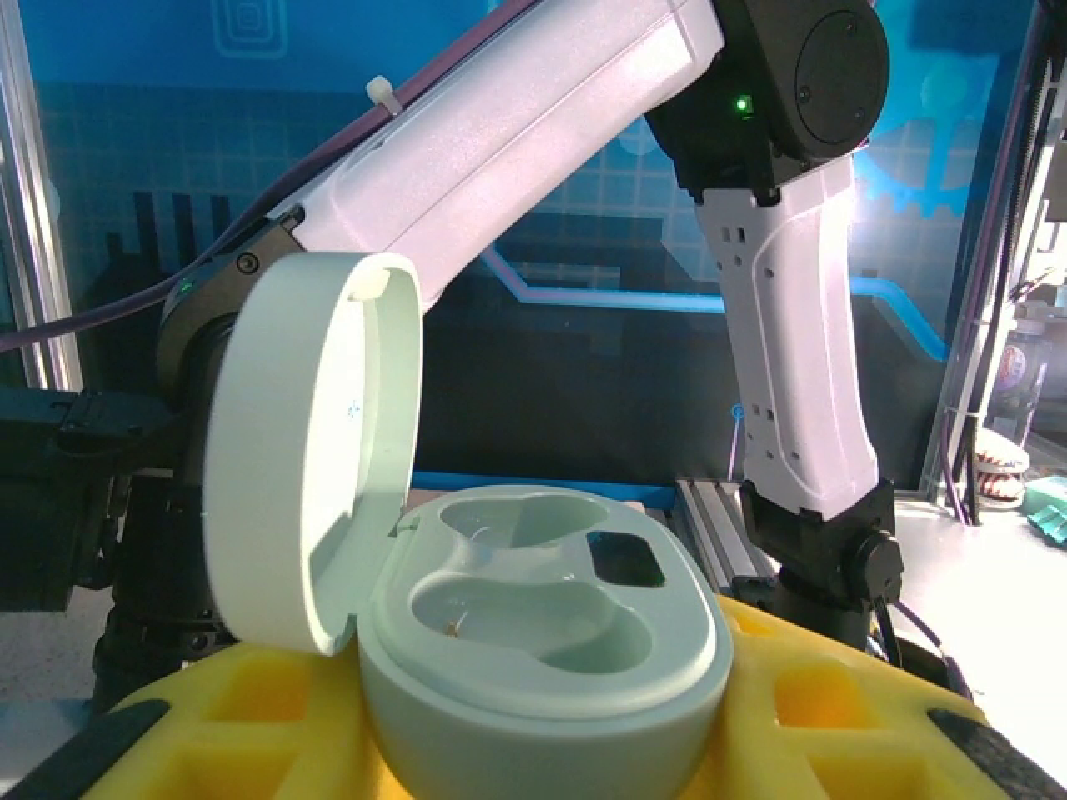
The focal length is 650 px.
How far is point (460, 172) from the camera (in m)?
0.23
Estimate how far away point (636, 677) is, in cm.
6.4
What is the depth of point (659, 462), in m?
0.75
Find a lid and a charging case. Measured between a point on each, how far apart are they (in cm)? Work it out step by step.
Lid: at (312, 425), depth ~ 6.2 cm
Charging case: at (546, 649), depth ~ 7.2 cm
Gap in the image plane ~ 3.4 cm
Depth gap = 7.2 - 6.2 = 1.0 cm
Straight-line distance = sqrt(gap in the image plane**2 + depth gap**2) = sqrt(3.4**2 + 1.0**2) = 3.5 cm
